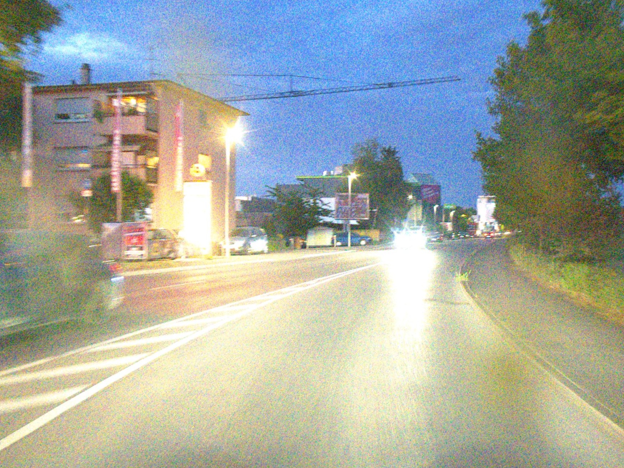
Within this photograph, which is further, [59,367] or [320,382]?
[59,367]

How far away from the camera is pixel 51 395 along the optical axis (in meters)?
5.96

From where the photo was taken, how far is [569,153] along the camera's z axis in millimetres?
22505

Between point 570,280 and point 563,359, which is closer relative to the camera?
point 563,359

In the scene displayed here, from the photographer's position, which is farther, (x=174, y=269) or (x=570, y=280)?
(x=174, y=269)

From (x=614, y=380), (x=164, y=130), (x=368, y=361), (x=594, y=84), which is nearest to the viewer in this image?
(x=614, y=380)

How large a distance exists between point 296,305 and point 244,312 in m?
1.43

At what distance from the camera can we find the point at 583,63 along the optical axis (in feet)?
34.3

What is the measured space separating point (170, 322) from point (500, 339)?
16.3 feet

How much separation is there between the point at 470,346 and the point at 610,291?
460 cm

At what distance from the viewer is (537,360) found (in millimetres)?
7427

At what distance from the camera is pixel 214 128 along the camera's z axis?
4789 cm

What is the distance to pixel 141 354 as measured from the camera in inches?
310

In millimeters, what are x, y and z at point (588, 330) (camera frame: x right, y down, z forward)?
(3798, 1263, 9104)

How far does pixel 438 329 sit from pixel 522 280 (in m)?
8.09

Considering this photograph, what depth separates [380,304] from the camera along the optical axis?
43.7 feet

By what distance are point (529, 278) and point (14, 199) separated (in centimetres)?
3042

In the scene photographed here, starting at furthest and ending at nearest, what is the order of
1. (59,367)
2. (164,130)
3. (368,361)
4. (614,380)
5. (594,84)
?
1. (164,130)
2. (594,84)
3. (368,361)
4. (59,367)
5. (614,380)

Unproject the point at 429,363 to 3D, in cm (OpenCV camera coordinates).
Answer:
(133, 140, 756)

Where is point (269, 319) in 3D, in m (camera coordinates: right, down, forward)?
(-0.69, 1.33, 10.97)

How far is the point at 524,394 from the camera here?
20.3 ft

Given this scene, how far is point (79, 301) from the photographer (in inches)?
393

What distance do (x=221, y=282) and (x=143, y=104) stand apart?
29.6m
